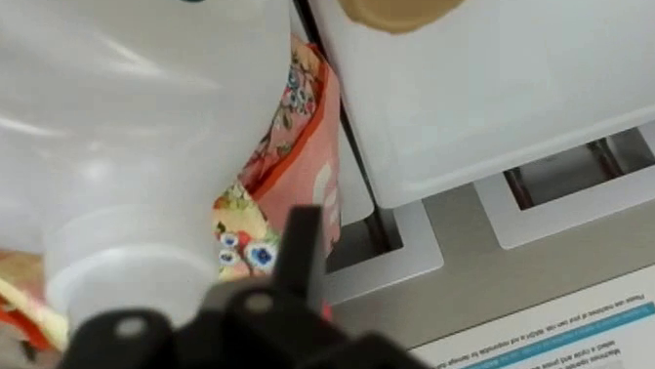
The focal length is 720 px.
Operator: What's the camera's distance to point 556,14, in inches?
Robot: 23.3 in
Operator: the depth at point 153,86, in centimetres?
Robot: 26.1 cm
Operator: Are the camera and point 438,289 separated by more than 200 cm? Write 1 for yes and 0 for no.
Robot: 0
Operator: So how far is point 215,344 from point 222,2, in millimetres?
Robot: 209 mm
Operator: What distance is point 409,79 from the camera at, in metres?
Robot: 0.620 m
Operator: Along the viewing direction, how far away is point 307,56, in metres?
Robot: 0.512 m
